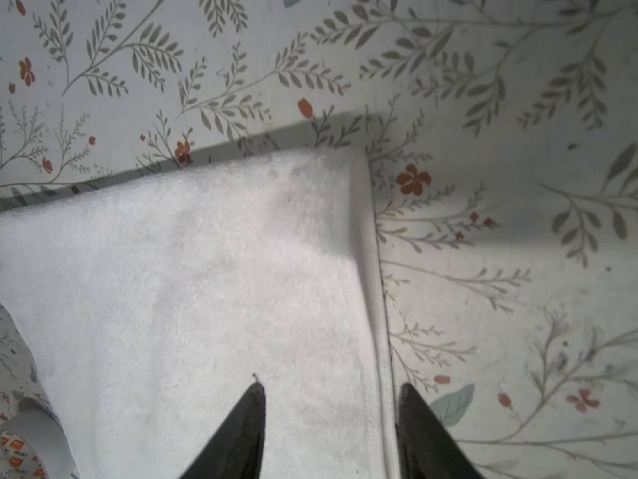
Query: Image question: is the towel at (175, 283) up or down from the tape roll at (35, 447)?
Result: up
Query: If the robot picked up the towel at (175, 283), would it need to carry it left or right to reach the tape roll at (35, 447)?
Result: left
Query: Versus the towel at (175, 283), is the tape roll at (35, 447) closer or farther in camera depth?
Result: farther
